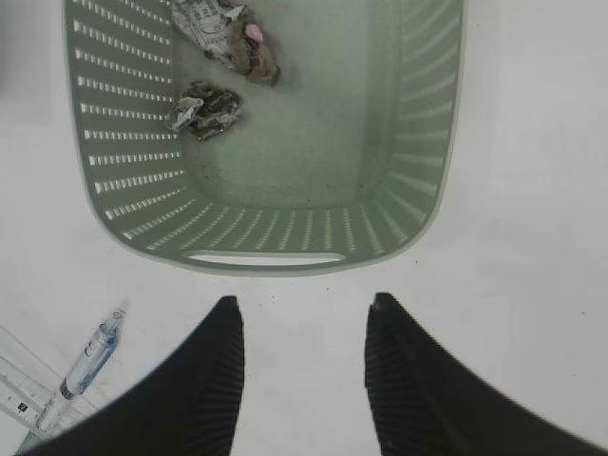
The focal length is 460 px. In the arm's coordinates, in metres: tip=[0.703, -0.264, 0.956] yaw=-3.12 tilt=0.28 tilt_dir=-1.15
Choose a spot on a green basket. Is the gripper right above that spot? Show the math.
Green basket: at (326, 180)
Spot straight below the gripper: (324, 211)
Error right in the picture ≈ 0.000 m
Error up in the picture ≈ 0.015 m
Picture right, in the arm's axes = (cos(yaw), sin(yaw)) = (cos(-3.12), sin(-3.12)) = (-1.000, -0.022)
Picture up, in the arm's axes = (-sin(yaw), cos(yaw)) = (0.022, -1.000)
Move = error right × picture right + error up × picture up = 0.000 × (-1.000, -0.022) + 0.015 × (0.022, -1.000) = (0.000, -0.015) m
Goal = tip + move = (0.703, -0.264) + (0.000, -0.015) = (0.703, -0.279) m
Distance to move = √(0.000² + (-0.015)²) = 0.015 m
Lined up (within 0.02 m)? 0.015 < 0.02, so yes
